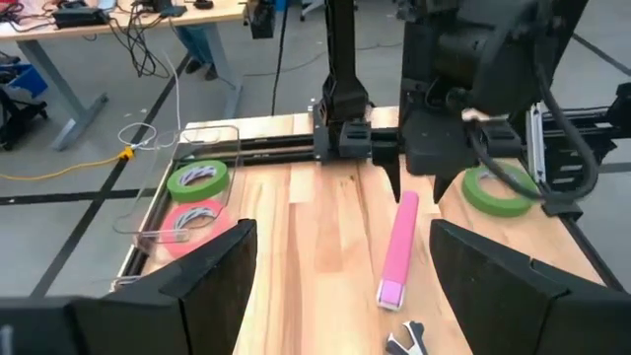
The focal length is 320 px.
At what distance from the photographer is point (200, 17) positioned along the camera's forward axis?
1.682 meters

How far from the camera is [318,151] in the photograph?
26.98 inches

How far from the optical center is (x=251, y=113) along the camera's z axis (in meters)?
2.416

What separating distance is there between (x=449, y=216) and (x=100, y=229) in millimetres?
1830

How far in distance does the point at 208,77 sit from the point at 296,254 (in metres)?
2.732

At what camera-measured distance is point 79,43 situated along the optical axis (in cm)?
353.5

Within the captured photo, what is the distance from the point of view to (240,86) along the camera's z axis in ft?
8.659

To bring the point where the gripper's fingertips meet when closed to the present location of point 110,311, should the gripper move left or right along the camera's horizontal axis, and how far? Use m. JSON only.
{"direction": "left", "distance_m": 0.038}

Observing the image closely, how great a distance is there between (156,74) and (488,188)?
3.163m

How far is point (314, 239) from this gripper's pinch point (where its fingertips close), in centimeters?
46.0

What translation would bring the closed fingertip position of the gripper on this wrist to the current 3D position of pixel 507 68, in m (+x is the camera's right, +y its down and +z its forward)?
(0.120, -0.096, 0.108)

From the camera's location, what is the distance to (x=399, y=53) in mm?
2949

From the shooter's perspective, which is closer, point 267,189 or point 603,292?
point 603,292

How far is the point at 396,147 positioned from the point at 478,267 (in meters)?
0.269

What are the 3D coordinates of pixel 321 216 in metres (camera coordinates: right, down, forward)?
(0.007, 0.066, 0.594)

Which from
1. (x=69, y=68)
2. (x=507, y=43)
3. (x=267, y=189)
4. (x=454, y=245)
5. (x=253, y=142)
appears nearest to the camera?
(x=454, y=245)

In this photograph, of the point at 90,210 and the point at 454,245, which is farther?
the point at 90,210

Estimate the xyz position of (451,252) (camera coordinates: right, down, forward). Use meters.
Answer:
(0.039, 0.021, 0.093)

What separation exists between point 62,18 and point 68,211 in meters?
1.065

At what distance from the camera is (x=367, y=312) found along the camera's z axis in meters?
0.463

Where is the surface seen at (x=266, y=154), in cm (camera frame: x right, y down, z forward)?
(-11.5, -5.9, 71.3)

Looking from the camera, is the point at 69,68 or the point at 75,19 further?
the point at 69,68

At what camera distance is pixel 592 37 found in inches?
112.05

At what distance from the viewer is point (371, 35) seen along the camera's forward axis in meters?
3.266

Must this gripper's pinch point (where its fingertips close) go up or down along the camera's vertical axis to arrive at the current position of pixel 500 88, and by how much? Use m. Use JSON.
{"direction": "up", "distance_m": 0.084}

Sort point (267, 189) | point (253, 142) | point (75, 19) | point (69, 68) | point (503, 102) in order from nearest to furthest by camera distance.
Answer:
1. point (503, 102)
2. point (267, 189)
3. point (253, 142)
4. point (75, 19)
5. point (69, 68)

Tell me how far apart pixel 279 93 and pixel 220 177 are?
210.3 cm
